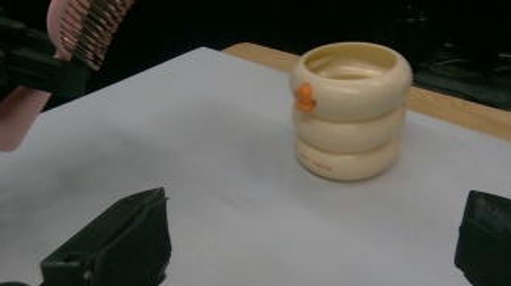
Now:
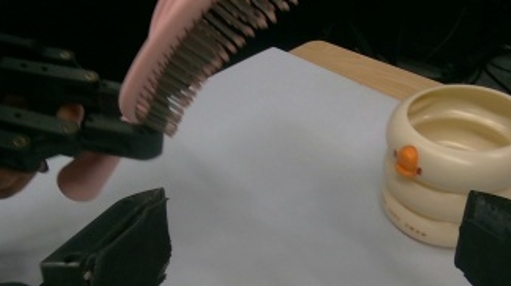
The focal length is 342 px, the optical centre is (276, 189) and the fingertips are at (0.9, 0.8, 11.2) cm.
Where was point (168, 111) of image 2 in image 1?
[91, 39]
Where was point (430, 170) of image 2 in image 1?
[323, 101]
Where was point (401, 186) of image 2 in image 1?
[304, 124]
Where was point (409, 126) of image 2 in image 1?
[304, 69]
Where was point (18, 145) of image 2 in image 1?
out of view
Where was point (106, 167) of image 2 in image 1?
[31, 105]
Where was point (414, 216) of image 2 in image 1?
[319, 153]
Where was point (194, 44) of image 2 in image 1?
out of view
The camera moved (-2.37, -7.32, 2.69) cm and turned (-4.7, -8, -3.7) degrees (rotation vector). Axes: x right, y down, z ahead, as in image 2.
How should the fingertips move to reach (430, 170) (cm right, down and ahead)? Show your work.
In image 1: (323, 101)
Lens distortion: small
Corrected for the turn = (323, 101) rotated by (4.7, 8, 3.7) degrees = (382, 72)
Parallax in y = 72 − 170 = -98 px
Pixels from centre = 72 − 189 = -117 px
Depth = (focal length × move down − pixels from centre × move ahead) / parallax = (342 × (-7.32) − (-117) × 2.69) / (-98) = (-2503.44 − (-314.73)) / (-98) = -2188.71 / (-98) = 22.3 cm
Right of the camera = (x − centre x) × depth / focal length = (430 − 276) × 22.3 / 342 = 10.0 cm
Down from the camera = (y − centre y) × depth / focal length = (170 − 189) × 22.3 / 342 = -1.2 cm
From the fingertips = (right, down, depth) − fingertips = (10.0, -1.2, 22.3) − (0.9, 0.8, 11.2) = (9.1, -2.0, 11.1) cm
Between the fingers? no
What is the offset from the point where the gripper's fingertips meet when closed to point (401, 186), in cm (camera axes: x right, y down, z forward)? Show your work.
In image 1: (304, 124)
Lens distortion: small
Corrected for the turn = (304, 124) rotated by (4.7, 8, 3.7) degrees = (359, 96)
Parallax in y = 96 − 186 = -90 px
Pixels from centre = 96 − 189 = -93 px
Depth = (focal length × move down − pixels from centre × move ahead) / parallax = (342 × (-7.32) − (-93) × 2.69) / (-90) = (-2503.44 − (-250.17)) / (-90) = -2253.27 / (-90) = 25.0 cm
Right of the camera = (x − centre x) × depth / focal length = (401 − 276) × 25.0 / 342 = 9.1 cm
Down from the camera = (y − centre y) × depth / focal length = (186 − 189) × 25.0 / 342 = -0.2 cm
From the fingertips = (right, down, depth) − fingertips = (9.1, -0.2, 25.0) − (0.9, 0.8, 11.2) = (8.2, -1.0, 13.8) cm
Between the fingers? no
